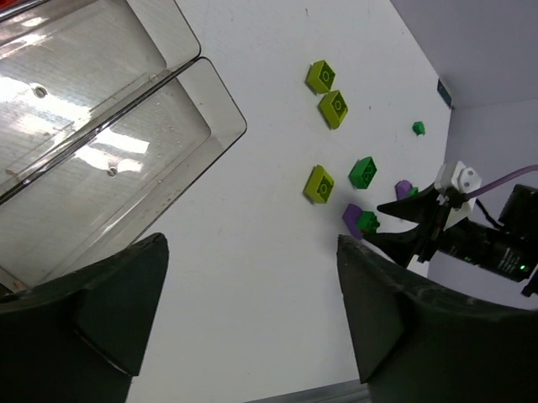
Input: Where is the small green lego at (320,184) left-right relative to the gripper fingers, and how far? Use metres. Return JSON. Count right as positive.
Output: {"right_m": 0.087}
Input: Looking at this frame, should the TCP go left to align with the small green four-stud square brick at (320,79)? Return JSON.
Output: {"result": false}
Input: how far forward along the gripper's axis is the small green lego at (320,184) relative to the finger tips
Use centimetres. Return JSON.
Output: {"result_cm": 24.3}
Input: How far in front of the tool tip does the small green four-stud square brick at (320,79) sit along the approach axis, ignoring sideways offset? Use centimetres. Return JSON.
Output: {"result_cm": 34.1}
